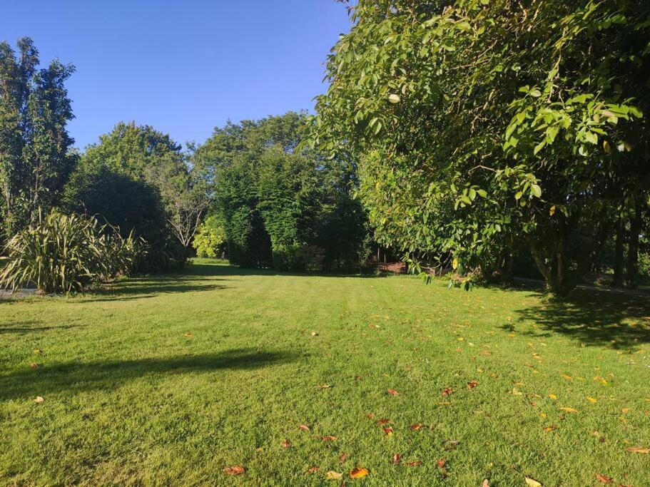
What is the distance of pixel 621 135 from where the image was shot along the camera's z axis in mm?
4344

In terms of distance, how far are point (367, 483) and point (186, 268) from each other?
2085 cm

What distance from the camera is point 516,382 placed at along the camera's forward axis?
13.9 ft

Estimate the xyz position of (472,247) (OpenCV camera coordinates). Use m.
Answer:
(1.85, 0.05, 4.94)

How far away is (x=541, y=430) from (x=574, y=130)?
8.07ft

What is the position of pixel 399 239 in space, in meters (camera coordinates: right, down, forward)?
(2.06, -0.10, 10.86)

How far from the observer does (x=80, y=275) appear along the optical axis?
934cm

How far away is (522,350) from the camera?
18.9 ft

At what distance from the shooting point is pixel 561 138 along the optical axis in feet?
12.8

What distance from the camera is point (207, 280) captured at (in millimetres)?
14547

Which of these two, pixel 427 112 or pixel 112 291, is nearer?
pixel 427 112

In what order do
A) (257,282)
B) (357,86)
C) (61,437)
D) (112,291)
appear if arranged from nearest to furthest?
(61,437) → (357,86) → (112,291) → (257,282)

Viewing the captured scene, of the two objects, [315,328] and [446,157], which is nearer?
[446,157]

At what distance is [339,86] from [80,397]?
13.1ft

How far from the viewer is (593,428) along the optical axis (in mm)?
3174

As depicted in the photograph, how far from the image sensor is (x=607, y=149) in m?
3.61

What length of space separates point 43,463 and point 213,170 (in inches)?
1536

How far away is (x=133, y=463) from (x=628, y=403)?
169 inches

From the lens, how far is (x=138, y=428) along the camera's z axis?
9.23ft

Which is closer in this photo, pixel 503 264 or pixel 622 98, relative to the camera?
pixel 622 98

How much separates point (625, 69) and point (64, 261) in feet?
35.2

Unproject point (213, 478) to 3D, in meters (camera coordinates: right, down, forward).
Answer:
(-0.65, 1.37, 2.29)

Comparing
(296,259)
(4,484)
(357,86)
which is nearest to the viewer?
(4,484)
